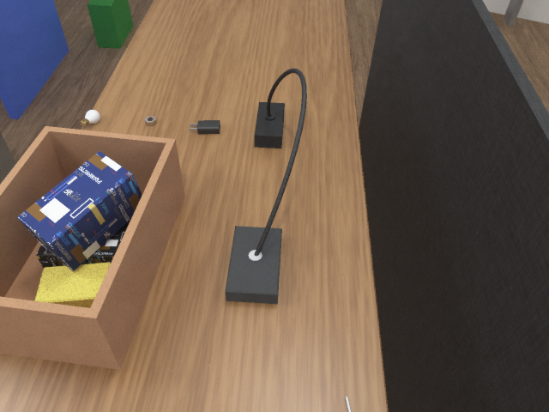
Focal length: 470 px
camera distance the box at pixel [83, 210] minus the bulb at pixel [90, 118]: -30.3 centimetres.
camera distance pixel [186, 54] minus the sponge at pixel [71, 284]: 48.7 centimetres.
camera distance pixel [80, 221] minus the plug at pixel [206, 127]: -30.0 centimetres.
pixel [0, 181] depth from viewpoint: 195.0 centimetres.
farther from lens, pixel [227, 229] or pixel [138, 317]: Pixel [227, 229].
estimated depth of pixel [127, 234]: 56.6 centimetres.
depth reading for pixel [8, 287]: 64.3 centimetres.
